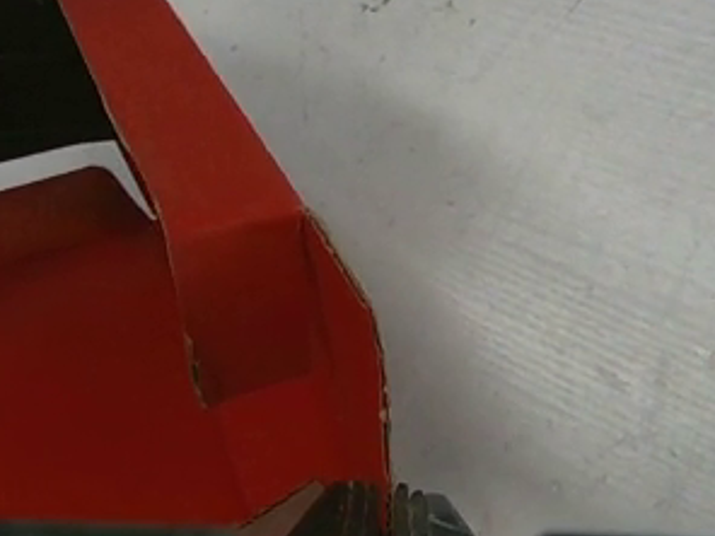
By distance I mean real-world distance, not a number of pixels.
Between point (530, 138) and point (1, 312), the distance is 15.8 centimetres.
Between point (527, 119) and point (711, 83), the distance is 5.6 centimetres.
Between point (489, 20) and point (539, 481), the distance is 14.6 centimetres.
